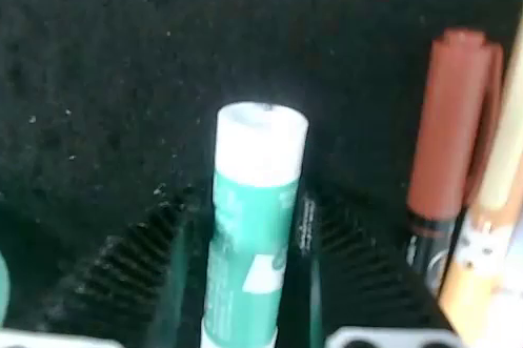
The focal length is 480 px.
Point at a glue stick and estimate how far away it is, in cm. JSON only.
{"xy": [260, 142], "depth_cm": 9.9}
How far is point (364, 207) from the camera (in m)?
0.12
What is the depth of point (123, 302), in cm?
8.8
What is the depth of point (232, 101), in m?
0.11
